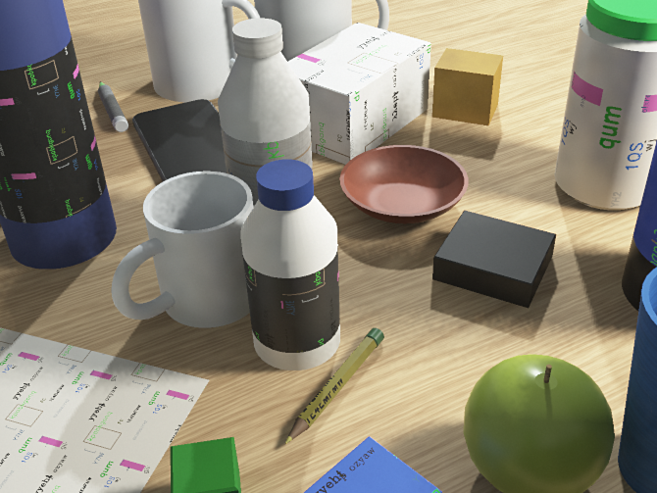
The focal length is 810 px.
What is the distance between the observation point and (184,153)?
66.1 cm

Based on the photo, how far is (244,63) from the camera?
19.33 inches

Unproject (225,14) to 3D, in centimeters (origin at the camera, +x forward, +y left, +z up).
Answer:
(71.8, 9.3, 20.8)

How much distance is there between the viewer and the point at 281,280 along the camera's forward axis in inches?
17.17

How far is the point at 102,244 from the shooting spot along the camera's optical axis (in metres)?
0.573

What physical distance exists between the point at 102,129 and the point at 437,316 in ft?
1.199

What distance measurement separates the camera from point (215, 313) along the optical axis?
1.653 feet

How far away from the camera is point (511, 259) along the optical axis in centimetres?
52.2

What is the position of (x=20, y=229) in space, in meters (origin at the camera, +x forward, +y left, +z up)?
(0.543, 0.207, 0.011)

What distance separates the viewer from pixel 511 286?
1.676ft

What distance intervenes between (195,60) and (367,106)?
181 millimetres

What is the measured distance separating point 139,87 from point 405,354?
42.5 centimetres

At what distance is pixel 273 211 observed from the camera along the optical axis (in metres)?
0.425

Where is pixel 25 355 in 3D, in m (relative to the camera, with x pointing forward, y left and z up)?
(0.497, 0.185, -0.067)

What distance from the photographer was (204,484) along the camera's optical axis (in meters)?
0.383
